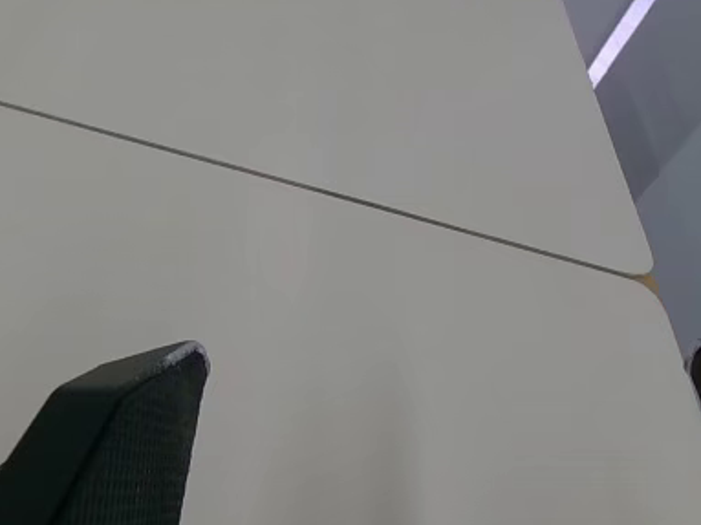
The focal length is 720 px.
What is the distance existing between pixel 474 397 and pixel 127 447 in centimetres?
16.2

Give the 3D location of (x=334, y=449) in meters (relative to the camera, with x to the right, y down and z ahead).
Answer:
(-0.005, 0.051, 0.194)

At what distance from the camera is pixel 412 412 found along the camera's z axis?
21.1cm

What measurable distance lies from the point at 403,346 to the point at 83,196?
11.0 cm

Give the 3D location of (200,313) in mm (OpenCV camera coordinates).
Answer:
(-44, 15, 211)

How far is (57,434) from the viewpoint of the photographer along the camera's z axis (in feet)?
0.224

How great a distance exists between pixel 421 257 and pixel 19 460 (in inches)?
8.00

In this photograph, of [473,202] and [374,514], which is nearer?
[374,514]

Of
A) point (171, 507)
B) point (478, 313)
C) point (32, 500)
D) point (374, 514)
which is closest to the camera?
point (32, 500)

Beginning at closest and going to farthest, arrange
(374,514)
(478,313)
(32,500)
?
(32,500) → (374,514) → (478,313)

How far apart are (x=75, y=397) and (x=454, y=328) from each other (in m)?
0.180

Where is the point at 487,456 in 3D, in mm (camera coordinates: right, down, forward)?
(40, 58, 207)

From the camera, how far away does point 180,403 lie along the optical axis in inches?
3.57

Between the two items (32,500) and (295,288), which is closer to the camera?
(32,500)

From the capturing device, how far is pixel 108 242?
0.218 meters

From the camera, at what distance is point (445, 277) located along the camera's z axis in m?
0.257

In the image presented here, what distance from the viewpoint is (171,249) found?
224mm

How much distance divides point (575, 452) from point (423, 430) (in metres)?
0.050

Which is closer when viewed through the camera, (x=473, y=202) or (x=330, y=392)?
(x=330, y=392)

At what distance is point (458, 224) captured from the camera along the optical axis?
279mm

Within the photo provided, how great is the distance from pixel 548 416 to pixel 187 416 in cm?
15.8

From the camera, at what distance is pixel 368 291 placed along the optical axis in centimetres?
23.9

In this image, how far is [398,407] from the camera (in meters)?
0.211
